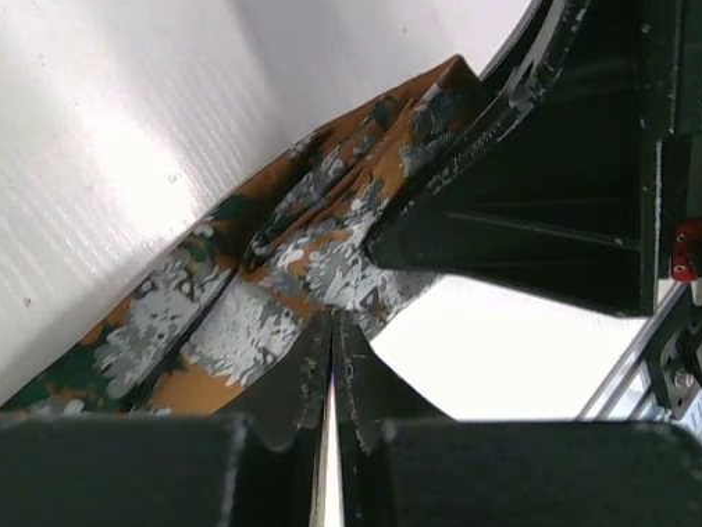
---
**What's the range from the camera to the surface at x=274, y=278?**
168 millimetres.

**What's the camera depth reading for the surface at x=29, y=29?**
143 millimetres.

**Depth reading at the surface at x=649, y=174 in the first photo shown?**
115 millimetres.

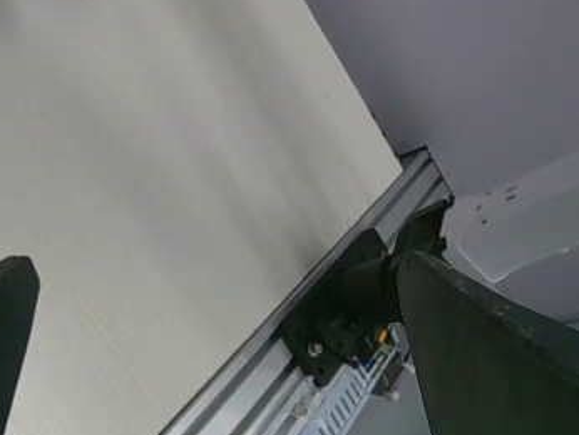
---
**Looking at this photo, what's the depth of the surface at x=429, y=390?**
135 millimetres.

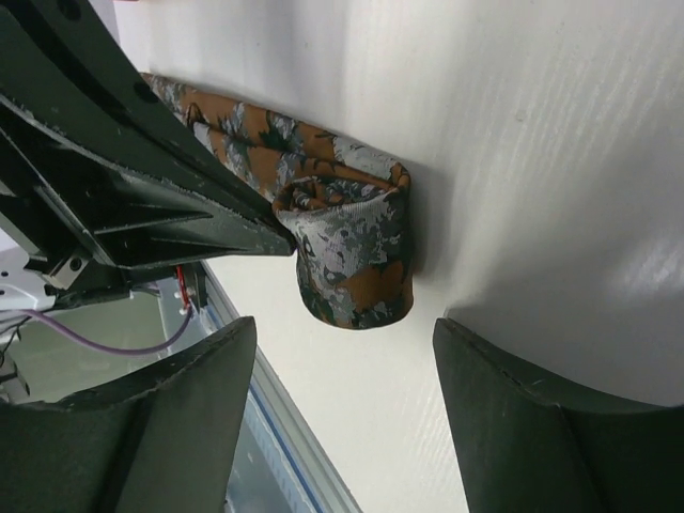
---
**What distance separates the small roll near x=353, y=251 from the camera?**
155 millimetres.

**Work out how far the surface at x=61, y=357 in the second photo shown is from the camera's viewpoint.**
428 millimetres.

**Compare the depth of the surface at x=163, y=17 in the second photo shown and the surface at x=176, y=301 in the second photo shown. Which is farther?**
The surface at x=163, y=17 in the second photo shown.

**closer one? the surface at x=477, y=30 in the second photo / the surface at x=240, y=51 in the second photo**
The surface at x=240, y=51 in the second photo.

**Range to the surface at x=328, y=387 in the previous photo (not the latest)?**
611 millimetres.

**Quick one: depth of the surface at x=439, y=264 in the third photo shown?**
168 millimetres.

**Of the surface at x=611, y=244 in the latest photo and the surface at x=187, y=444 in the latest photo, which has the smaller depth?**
The surface at x=187, y=444 in the latest photo.

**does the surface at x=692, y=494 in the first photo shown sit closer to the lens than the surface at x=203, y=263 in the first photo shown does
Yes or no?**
Yes.

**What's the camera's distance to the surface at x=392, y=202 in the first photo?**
159 millimetres.

